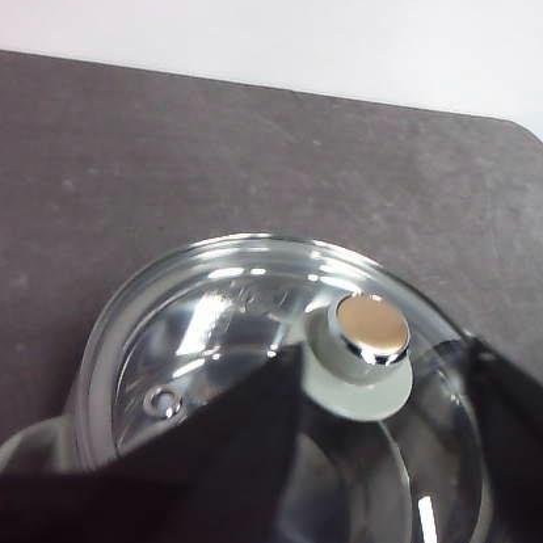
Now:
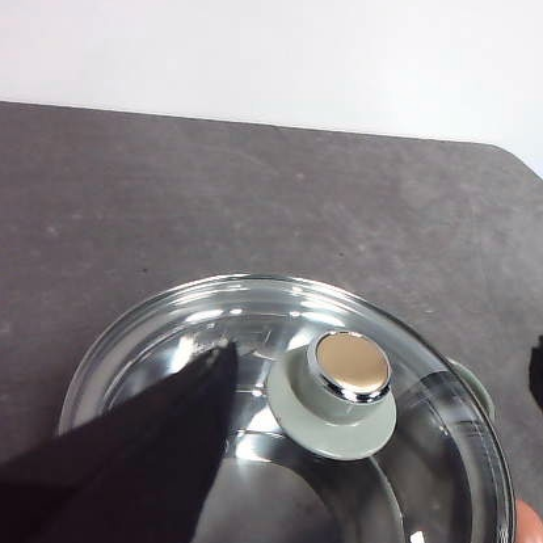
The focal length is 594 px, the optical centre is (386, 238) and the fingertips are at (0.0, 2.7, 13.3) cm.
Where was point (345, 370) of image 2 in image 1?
[365, 332]
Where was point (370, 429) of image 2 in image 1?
[386, 392]
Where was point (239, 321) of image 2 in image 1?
[258, 281]
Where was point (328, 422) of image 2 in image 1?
[346, 383]
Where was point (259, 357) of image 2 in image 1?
[274, 320]
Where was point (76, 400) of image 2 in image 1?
[97, 349]
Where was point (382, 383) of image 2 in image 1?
[401, 347]
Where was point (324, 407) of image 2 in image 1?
[343, 367]
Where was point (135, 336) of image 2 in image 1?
[156, 289]
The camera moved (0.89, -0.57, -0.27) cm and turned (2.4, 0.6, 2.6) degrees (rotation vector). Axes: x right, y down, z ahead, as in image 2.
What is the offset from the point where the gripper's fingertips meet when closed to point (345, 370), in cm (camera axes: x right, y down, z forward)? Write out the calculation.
Match in image 1: (365, 332)
Lens distortion: small
Without the rotation = (365, 332) rotated by (-2.4, -0.6, -2.6) degrees = (363, 359)
Shift in x = 363 - 345 = 18 px
Pixels from centre = 363 - 386 = -23 px
Depth = (focal length · move right - pixels from centre · move ahead) / shift = (594 · 0.89 - (-23) · (-0.27)) / 18 = (528.66 - 6.21) / 18 = 522.45 / 18 = 29.0 cm
Right of the camera = (x - centre x) · depth / focal length = (345 - 386) · 29.0 / 594 = -2.0 cm
Down from the camera = (y - centre y) · depth / focal length = (370 - 238) · 29.0 / 594 = 6.4 cm
From the fingertips = (right, down, depth) - fingertips = (-2.0, 6.4, 29.0) - (0.0, 2.7, 13.3) = (-2.0, 3.7, 15.7) cm
Is that point where the fingertips would close? no
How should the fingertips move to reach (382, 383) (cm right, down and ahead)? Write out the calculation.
Match in image 1: (401, 347)
Lens distortion: small
Without the rotation = (401, 347) rotated by (-2.4, -0.6, -2.6) degrees = (400, 372)
Shift in x = 400 - 382 = 18 px
Pixels from centre = 400 - 386 = 14 px
Depth = (focal length · move right - pixels from centre · move ahead) / shift = (594 · 0.89 - 14 · (-0.27)) / 18 = (528.66 - (-3.78)) / 18 = 532.44 / 18 = 29.6 cm
Right of the camera = (x - centre x) · depth / focal length = (382 - 386) · 29.6 / 594 = -0.2 cm
Down from the camera = (y - centre y) · depth / focal length = (383 - 238) · 29.6 / 594 = 7.2 cm
From the fingertips = (right, down, depth) - fingertips = (-0.2, 7.2, 29.6) - (0.0, 2.7, 13.3) = (-0.2, 4.5, 16.3) cm
Is that point where the fingertips would close? no
